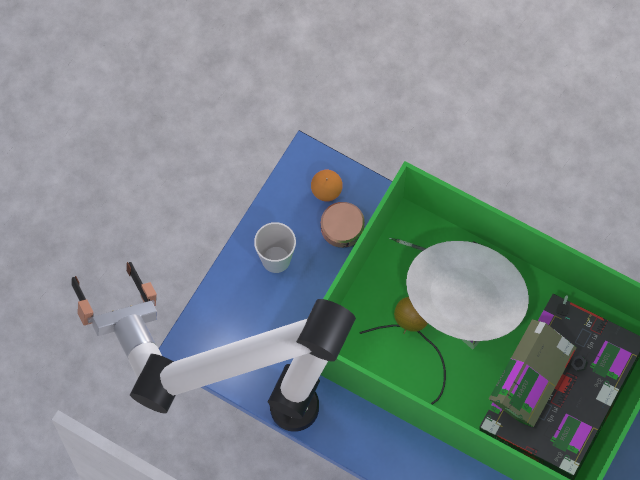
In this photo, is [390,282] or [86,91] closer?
[390,282]

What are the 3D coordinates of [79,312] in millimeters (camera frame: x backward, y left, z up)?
(-3642, 416, -125)

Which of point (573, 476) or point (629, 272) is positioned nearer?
point (573, 476)

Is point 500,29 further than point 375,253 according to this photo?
Yes

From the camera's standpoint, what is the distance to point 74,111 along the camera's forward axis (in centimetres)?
502.7

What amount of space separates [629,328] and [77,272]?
1451 millimetres

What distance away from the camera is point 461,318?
12.749ft

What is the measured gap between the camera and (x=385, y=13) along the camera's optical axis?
5.112m

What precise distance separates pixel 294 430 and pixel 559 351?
516 millimetres

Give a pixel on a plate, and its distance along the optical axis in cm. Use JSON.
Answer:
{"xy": [467, 290], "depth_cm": 393.0}

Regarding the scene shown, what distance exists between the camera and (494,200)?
495.1 centimetres

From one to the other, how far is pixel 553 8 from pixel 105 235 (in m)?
1.219

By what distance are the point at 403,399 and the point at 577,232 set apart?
4.006 ft

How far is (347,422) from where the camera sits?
12.998ft

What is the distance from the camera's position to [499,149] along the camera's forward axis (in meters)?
4.994

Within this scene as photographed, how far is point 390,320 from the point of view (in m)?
4.025

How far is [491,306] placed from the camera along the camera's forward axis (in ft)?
12.846

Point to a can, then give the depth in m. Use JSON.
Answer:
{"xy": [342, 224], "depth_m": 4.056}

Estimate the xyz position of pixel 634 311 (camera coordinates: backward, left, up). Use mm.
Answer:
(-3992, -597, -136)
